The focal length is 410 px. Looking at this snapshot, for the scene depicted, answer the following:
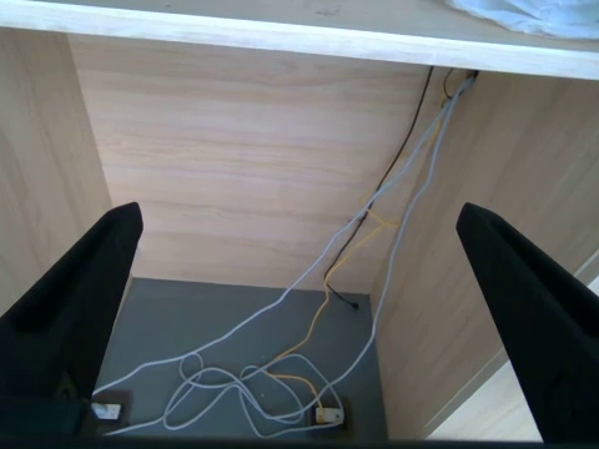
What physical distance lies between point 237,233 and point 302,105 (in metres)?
0.402

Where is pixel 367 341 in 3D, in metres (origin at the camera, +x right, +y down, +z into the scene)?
(0.188, 0.326, 1.169)

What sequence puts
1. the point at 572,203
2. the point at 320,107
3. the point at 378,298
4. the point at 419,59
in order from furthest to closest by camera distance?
the point at 378,298, the point at 320,107, the point at 572,203, the point at 419,59

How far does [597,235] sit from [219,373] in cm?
88.0

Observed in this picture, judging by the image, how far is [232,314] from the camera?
118.1 centimetres

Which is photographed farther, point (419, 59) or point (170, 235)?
point (170, 235)

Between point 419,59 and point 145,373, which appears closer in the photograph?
point 419,59

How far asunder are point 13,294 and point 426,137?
80.8cm

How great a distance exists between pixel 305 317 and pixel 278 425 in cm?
30.1

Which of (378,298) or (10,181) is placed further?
(378,298)

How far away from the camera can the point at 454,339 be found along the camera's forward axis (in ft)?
2.477

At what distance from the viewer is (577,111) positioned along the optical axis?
0.527 metres

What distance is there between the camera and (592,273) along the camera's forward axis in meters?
0.481

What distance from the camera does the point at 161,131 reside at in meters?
0.882

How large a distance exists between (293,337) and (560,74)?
0.983m

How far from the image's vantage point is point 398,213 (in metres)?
1.046

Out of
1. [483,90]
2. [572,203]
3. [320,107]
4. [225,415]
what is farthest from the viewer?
[225,415]

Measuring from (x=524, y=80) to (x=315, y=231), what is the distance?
59.1 cm

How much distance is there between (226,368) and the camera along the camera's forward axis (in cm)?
107.9

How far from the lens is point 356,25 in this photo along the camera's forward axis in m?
0.269

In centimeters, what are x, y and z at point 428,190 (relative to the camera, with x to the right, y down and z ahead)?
(27.5, -7.1, 91.4)

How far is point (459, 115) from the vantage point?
80.3cm

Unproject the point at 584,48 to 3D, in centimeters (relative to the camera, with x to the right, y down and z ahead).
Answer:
(17.6, -10.9, 27.4)
